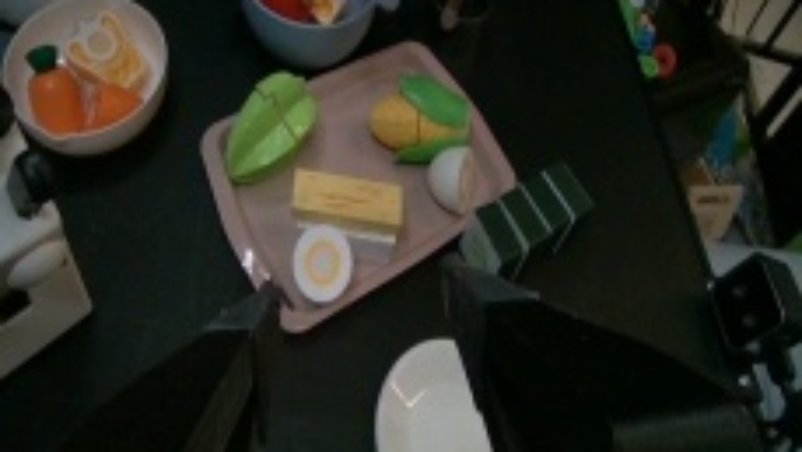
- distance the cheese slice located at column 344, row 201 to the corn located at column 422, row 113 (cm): 9.5
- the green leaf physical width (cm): 4.9
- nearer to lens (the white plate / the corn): white plate
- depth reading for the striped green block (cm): 39.5
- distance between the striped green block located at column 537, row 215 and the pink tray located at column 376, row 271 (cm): 12.0
